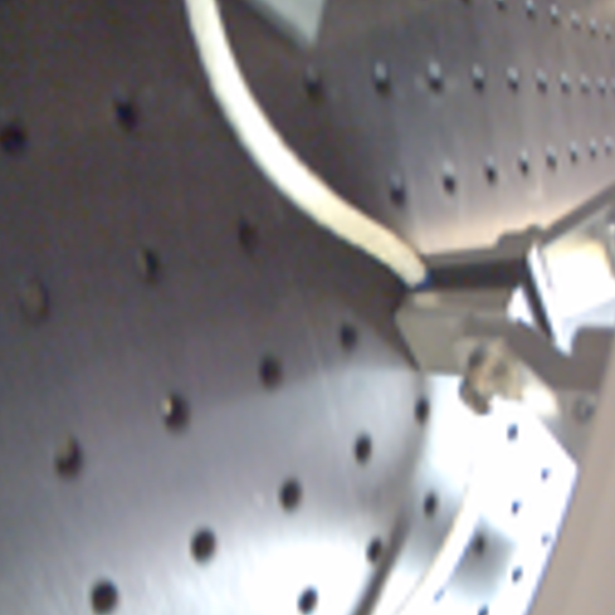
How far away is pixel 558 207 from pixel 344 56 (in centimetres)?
12.4

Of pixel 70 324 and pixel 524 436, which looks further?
pixel 524 436

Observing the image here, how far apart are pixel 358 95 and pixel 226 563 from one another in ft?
0.319

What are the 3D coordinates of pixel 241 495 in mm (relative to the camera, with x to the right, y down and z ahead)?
(-15, 33, 117)

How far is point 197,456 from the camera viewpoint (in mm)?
110

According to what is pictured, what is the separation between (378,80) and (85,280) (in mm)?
92

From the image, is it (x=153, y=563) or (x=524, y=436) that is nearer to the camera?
(x=153, y=563)

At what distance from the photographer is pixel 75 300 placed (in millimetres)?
94

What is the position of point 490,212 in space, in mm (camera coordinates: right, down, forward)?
(64, -25, 172)

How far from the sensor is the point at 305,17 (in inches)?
4.74

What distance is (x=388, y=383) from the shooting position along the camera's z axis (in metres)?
0.144

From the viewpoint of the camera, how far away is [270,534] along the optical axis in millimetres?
122

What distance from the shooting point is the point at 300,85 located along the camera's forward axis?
0.408 ft

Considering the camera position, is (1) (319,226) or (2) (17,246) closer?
(2) (17,246)

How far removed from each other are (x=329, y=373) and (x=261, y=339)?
0.022 m

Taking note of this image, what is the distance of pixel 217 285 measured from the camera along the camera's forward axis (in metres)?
0.113

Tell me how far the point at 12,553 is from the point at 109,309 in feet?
0.140

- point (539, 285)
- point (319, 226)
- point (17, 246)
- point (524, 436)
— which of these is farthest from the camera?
point (524, 436)

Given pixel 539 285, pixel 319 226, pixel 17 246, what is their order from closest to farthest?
1. pixel 17 246
2. pixel 539 285
3. pixel 319 226

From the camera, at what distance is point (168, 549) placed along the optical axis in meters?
0.106

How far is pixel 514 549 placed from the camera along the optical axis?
0.190m

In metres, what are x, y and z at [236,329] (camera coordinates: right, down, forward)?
(-0.016, 0.004, 0.116)
